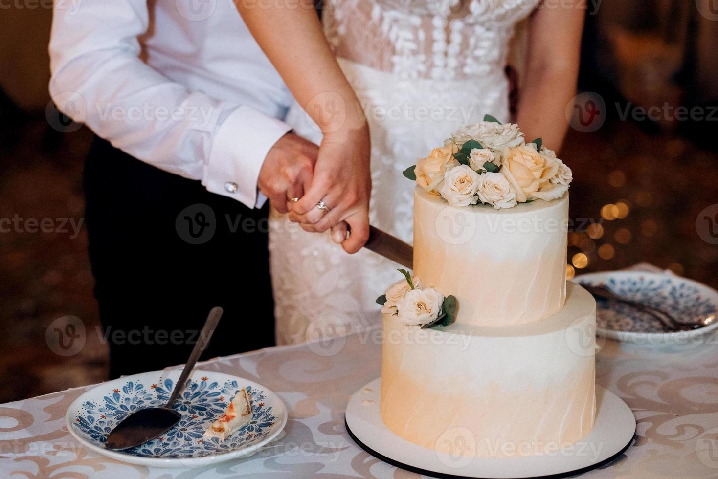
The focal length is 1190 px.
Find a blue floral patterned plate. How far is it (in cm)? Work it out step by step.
Pixel: (191, 422)
Endpoints: (64, 417), (284, 419)
Size in the image = sqrt((284 - 64)**2 + (419 - 417)**2) = 220 px
Real size ~ 22.3 cm
Depth = focal length * real size / size in the image = 1190 * 22.3 / 220 = 120.6 cm
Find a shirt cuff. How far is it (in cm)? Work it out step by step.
Pixel: (242, 155)
Endpoints: (225, 196), (258, 111)
Size in the image = sqrt((258 - 225)**2 + (196 - 111)**2) = 91 px
Real size ~ 11.4 cm
Depth = focal length * real size / size in the image = 1190 * 11.4 / 91 = 149.1 cm
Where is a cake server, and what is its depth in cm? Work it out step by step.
Pixel: (162, 414)
Endpoints: (119, 450), (221, 308)
Size in the image = sqrt((221 - 119)**2 + (450 - 308)**2) = 175 px
Real size ~ 17.4 cm
Depth = focal length * real size / size in the image = 1190 * 17.4 / 175 = 118.3 cm
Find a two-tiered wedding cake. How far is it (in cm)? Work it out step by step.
Pixel: (492, 305)
Endpoints: (489, 454), (492, 125)
Size in the image = sqrt((492 - 489)**2 + (454 - 125)**2) = 329 px
Real size ~ 31.8 cm
Depth = focal length * real size / size in the image = 1190 * 31.8 / 329 = 115.0 cm
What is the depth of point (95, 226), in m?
1.782
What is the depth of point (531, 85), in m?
1.787
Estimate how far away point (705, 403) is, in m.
1.269
